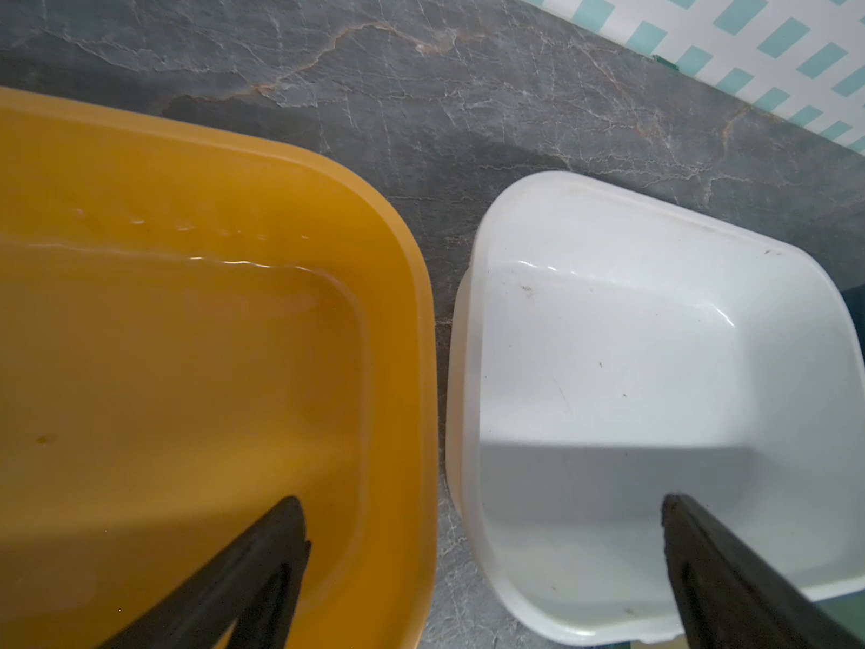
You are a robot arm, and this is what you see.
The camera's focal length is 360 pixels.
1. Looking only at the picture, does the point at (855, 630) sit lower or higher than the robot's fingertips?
lower
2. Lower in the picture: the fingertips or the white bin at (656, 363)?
the fingertips
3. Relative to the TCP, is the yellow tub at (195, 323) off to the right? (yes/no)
no
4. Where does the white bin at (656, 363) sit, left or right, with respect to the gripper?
right
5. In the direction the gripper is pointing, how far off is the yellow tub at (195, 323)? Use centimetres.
approximately 6.8 centimetres
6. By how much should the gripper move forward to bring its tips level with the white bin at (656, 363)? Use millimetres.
approximately 134 millimetres
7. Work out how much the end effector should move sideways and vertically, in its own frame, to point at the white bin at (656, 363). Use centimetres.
11.5 centimetres to the right; 4.4 centimetres down
